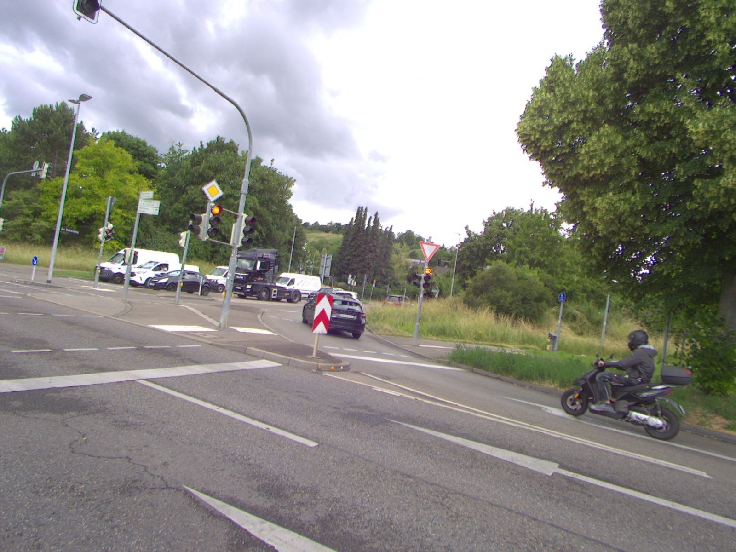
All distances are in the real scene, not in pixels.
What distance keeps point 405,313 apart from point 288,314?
6.75 metres

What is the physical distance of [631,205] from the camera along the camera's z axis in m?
9.69

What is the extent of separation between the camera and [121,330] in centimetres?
965

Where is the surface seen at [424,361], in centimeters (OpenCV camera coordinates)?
(171, 250, 1373)

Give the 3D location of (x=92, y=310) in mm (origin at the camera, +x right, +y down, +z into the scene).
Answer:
(-7686, 938, 12358)

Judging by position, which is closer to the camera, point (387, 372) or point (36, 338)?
point (36, 338)

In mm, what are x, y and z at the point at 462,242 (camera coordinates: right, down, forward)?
(9370, -3201, 45442)

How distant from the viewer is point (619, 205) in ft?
31.1

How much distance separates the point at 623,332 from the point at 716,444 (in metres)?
22.4

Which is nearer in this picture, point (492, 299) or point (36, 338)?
point (36, 338)

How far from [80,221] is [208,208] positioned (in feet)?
50.2

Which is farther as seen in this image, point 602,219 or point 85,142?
point 85,142

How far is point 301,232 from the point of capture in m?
71.3

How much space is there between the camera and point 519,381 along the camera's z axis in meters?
11.9

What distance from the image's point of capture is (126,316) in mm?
12198

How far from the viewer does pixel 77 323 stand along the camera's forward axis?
9778 millimetres

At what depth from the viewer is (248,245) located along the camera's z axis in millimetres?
12539

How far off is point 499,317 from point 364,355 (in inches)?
626

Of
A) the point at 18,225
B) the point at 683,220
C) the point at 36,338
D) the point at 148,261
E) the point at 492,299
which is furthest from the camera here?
the point at 18,225

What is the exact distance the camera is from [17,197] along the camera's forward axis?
42.3 metres

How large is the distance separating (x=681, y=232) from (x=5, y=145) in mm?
60243

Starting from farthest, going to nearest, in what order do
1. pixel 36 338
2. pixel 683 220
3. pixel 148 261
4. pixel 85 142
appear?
pixel 85 142 > pixel 148 261 > pixel 683 220 > pixel 36 338

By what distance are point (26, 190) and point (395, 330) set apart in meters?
50.5
